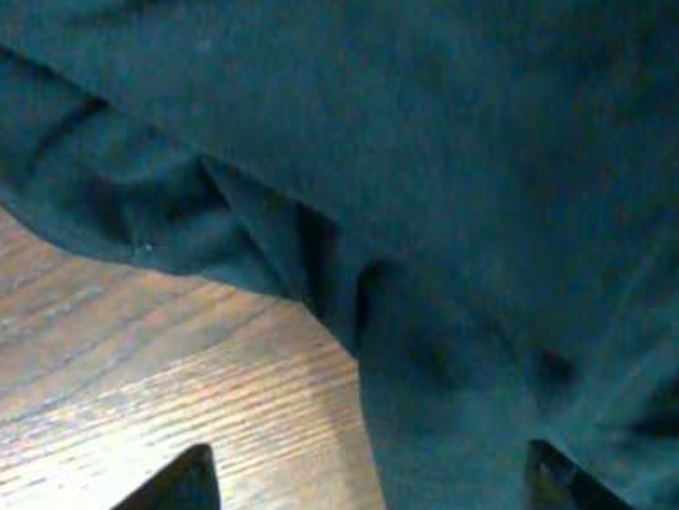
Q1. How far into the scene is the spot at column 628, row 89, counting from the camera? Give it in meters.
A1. 0.117

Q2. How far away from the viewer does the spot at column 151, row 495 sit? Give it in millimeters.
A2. 74

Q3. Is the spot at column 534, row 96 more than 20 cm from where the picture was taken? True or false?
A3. false

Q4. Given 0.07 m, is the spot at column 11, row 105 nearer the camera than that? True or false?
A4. false

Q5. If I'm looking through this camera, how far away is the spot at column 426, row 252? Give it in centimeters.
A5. 12.0

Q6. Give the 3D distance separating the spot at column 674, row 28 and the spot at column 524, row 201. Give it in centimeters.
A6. 4.9

